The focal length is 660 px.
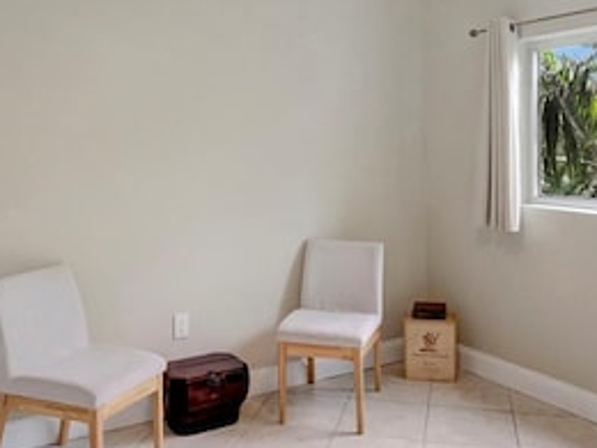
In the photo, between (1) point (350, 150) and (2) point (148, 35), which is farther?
(1) point (350, 150)

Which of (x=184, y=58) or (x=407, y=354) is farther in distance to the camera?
(x=407, y=354)

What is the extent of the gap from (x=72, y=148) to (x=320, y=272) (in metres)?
1.48

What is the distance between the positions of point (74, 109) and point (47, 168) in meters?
0.30

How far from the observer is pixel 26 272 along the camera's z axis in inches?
116

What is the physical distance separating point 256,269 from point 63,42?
153 centimetres

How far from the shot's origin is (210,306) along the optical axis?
3.51m

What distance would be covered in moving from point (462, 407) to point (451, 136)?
153 centimetres

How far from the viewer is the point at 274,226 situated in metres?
3.67

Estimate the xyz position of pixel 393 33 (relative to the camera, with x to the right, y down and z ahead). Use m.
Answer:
(0.60, -1.20, 3.96)

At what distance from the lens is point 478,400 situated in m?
3.56

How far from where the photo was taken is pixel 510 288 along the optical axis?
3680mm

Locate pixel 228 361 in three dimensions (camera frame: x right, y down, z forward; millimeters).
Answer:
(-337, 651, 3334)

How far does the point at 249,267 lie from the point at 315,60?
122 centimetres

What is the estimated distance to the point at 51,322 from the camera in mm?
2881

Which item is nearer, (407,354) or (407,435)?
(407,435)

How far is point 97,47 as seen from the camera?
3.04m

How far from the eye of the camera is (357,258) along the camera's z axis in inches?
144

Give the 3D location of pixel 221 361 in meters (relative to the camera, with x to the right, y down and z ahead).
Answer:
(-0.37, 0.65, 3.33)

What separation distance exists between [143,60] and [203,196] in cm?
75

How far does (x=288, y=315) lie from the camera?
364 centimetres
